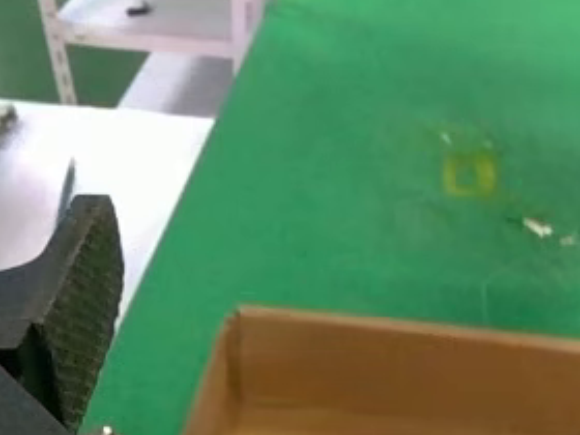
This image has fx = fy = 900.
1. 100cm: is the surface at (x=280, y=19) farther than that from the camera? (yes/no)
No.
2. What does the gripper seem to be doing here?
Possibly approaching an open cardboard box.
3. ok so the surface at (x=282, y=27) and the surface at (x=245, y=407), which one is further away from the camera in this shot
surface at (x=282, y=27)
4. Depth estimate for the surface at (x=13, y=411), please. Report lengths in cm.
10.5
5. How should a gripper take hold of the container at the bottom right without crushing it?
Pinch one wall gently by its rim.
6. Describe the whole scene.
A green work surface fills most of the view, with a yellow square mark and a few small pale scraps on it, and an open brown cardboard box at the bottom right. A dark gripper finger with a textured pad reaches in from the left. Behind it are a white surface and a pale metal shelf frame standing over a green floor.
7. camera to the box at (x=436, y=367) distance pls
Report lengths in cm.
37.8
